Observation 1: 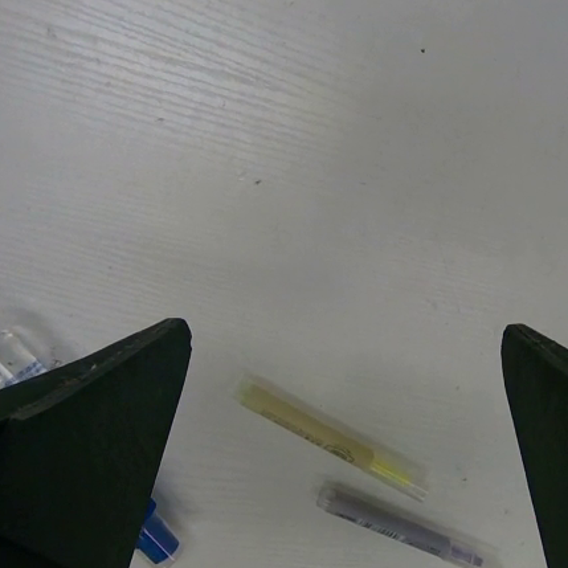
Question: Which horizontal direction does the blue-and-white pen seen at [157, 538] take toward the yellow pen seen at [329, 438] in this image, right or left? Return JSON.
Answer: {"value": "right"}

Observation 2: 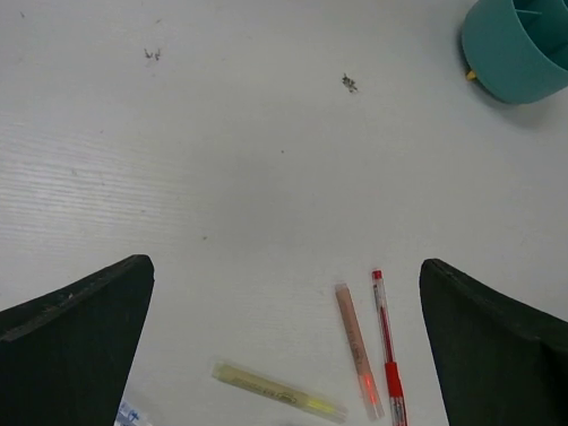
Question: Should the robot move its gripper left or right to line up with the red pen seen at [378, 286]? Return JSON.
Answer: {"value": "right"}

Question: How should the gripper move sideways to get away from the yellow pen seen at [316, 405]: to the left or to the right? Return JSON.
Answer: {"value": "left"}

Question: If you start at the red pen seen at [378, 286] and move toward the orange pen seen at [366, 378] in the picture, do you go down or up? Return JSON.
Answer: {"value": "down"}

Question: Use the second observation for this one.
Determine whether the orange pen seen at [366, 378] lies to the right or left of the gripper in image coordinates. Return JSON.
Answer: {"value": "right"}

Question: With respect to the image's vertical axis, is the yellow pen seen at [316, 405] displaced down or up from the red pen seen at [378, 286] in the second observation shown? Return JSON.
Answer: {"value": "down"}

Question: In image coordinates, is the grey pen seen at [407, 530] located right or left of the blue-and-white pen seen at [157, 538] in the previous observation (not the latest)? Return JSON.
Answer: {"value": "right"}

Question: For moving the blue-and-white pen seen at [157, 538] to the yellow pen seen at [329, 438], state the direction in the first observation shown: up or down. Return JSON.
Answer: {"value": "up"}

